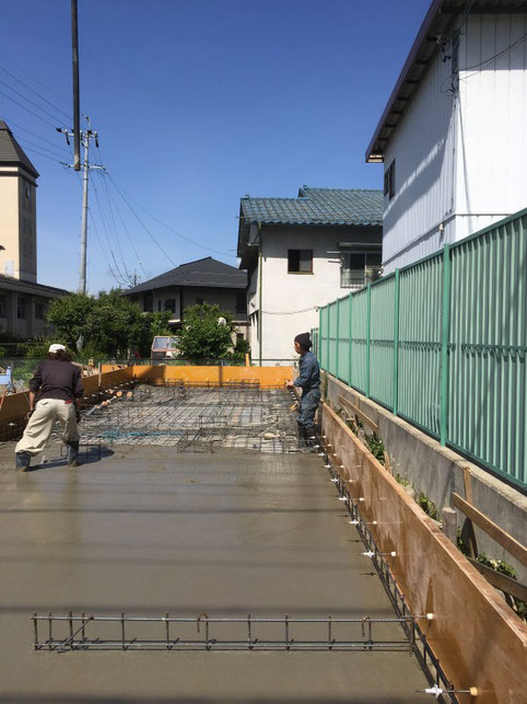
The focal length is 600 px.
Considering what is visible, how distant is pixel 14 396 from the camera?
1073 centimetres

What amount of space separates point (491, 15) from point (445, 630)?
399 inches

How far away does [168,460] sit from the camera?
8680mm

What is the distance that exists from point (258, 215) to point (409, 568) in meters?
23.2

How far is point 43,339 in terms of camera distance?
28.5 meters

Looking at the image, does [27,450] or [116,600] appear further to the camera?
[27,450]

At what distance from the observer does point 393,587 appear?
14.3 feet

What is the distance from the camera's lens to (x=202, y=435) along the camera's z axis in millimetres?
10516

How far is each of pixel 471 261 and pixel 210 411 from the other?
10246 mm

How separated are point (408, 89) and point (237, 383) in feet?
36.3

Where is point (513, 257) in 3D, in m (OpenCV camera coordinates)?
(1.61, -0.61, 3.85)

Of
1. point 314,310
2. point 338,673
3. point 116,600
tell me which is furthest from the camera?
point 314,310

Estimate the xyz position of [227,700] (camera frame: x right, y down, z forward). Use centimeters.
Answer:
(-18, 177, 305)

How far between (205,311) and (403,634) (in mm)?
27141

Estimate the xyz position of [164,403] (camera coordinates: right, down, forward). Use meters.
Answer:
(-2.60, 1.35, 15.67)

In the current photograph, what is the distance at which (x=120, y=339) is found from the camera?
26922 mm

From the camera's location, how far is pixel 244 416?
13.5 m

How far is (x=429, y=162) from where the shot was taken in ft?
38.0

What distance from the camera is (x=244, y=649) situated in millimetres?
3514

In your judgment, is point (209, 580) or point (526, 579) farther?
point (209, 580)

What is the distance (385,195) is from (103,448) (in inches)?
415

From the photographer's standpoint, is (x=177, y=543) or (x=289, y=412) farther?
(x=289, y=412)

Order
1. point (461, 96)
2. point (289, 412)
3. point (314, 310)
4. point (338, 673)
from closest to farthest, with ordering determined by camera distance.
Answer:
point (338, 673) < point (461, 96) < point (289, 412) < point (314, 310)
